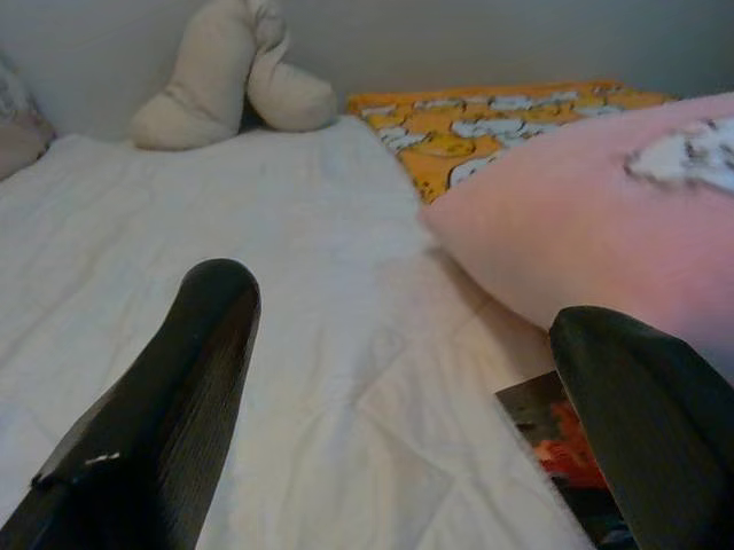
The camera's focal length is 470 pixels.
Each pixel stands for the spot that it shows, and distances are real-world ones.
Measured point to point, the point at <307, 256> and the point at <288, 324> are 14.0 cm apart.
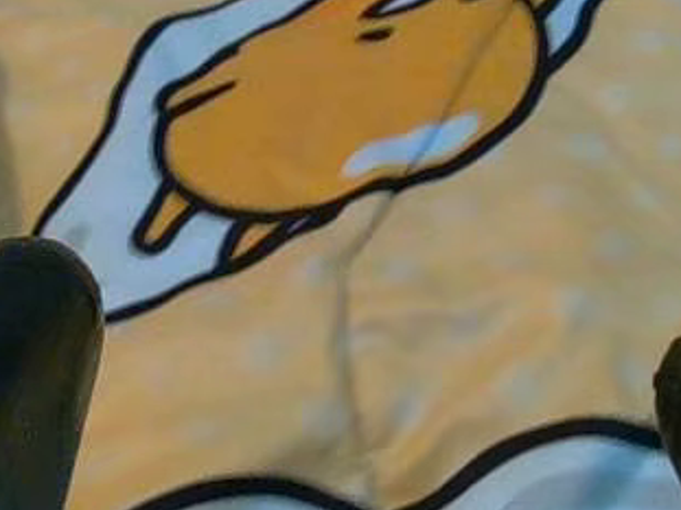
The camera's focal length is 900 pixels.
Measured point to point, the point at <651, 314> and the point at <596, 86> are 9.2 cm apart.
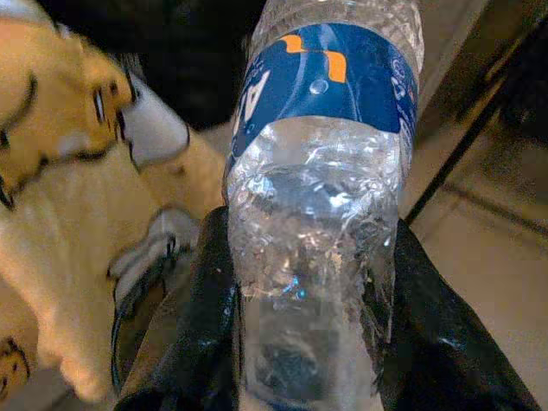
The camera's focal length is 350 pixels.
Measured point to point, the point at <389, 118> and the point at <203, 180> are 38.4 cm apart.
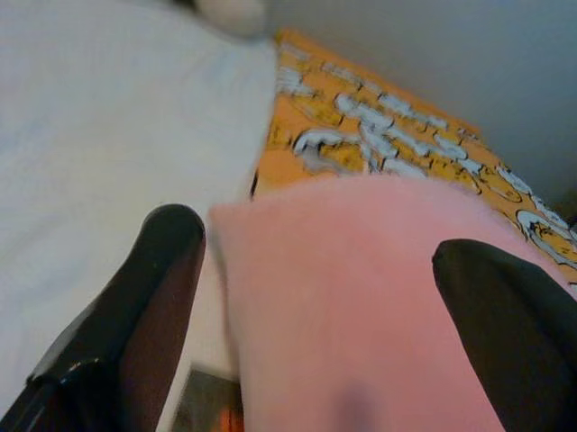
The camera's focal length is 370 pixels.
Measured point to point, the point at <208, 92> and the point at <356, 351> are 57.6 cm apart.
